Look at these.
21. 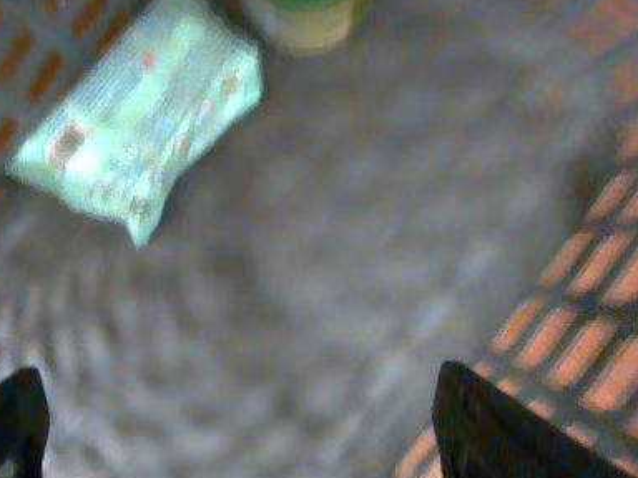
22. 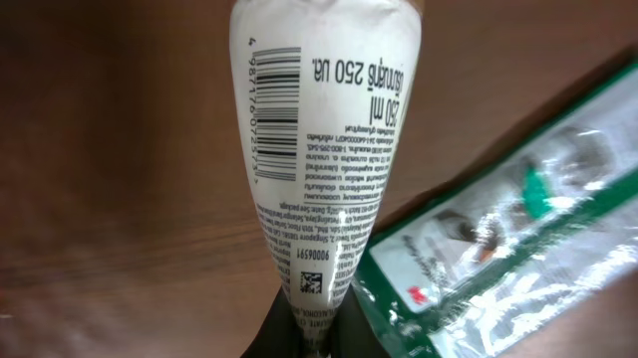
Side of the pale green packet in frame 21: left.
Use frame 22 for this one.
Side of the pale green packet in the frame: right.
